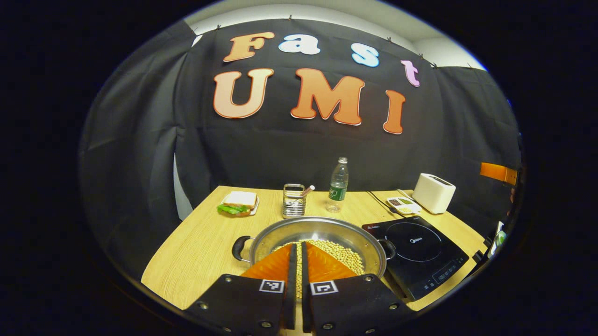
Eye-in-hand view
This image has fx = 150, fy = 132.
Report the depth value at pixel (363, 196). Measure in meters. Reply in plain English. Pixel (363, 196) lies at roughly 0.650 m from the camera.
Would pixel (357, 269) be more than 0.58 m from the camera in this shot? nope
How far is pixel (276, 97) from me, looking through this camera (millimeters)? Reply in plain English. Measured from the camera, pixel (276, 97) is 650 mm away.
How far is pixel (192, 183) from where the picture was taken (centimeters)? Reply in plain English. Pixel (192, 183) lies at roughly 73.4 cm from the camera.
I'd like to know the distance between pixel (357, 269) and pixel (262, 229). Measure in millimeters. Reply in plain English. The distance from pixel (357, 269) to pixel (262, 229) is 293 mm.
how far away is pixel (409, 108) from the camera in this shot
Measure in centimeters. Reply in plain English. The estimated depth of pixel (409, 108) from the camera is 67.9 cm.
